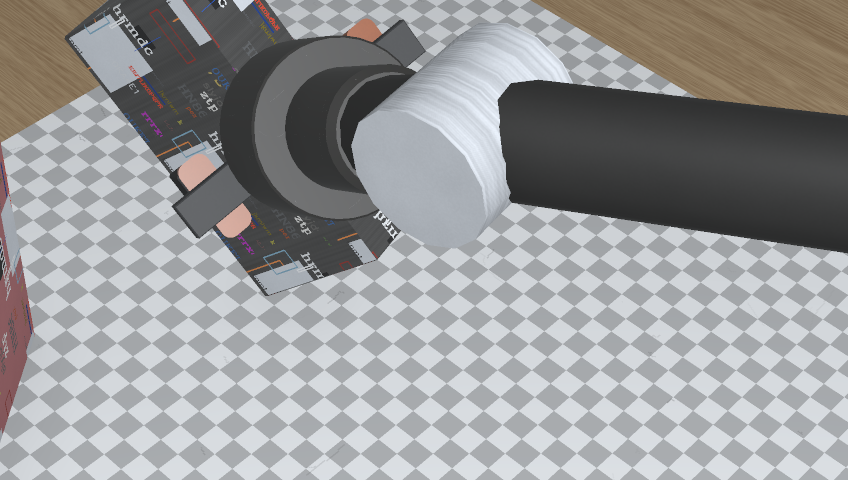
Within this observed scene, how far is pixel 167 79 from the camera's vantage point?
779 mm

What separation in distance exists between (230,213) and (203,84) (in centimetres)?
8.3

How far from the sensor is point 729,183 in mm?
499

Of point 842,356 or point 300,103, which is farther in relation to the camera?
point 842,356

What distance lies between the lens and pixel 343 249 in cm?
79.2

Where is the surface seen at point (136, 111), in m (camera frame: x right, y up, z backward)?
(-0.138, 0.062, -0.804)

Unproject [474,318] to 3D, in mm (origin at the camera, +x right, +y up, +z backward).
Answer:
(26, -41, -867)

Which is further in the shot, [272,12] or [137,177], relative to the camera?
[137,177]

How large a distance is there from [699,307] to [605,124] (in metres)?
0.380

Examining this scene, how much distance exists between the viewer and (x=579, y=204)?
0.530 metres

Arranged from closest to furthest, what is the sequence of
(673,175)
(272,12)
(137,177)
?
(673,175), (272,12), (137,177)

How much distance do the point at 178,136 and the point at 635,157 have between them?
34.2 centimetres

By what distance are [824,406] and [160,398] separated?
1.079 feet

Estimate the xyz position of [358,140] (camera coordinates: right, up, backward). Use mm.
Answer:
(-21, 32, -546)

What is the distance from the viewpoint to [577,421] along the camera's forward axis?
0.823 meters

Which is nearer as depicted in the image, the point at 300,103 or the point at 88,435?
the point at 300,103

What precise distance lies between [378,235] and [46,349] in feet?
0.602

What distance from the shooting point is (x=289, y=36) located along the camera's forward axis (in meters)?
0.779

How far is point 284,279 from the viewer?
828 millimetres

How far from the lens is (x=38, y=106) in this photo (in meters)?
2.306

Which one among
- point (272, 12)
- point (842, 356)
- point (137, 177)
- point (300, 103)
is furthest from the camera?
point (137, 177)

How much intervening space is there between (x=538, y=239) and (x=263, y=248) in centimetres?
16.6

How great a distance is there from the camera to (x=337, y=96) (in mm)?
615
